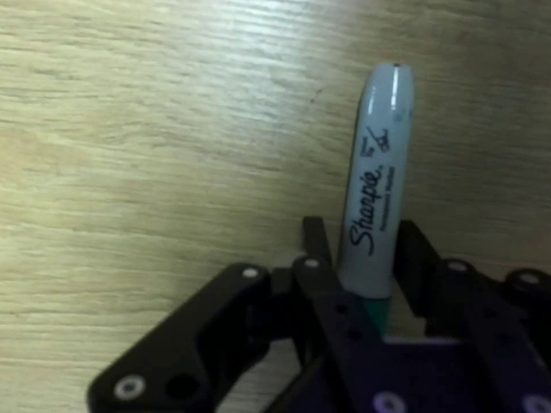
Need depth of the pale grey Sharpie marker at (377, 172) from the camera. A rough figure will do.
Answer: 15 centimetres
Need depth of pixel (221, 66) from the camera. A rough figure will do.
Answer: 17 centimetres
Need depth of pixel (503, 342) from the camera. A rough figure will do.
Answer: 9 centimetres
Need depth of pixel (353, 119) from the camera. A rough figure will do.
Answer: 17 centimetres
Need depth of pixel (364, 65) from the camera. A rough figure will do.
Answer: 17 centimetres
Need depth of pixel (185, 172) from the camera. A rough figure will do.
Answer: 17 centimetres
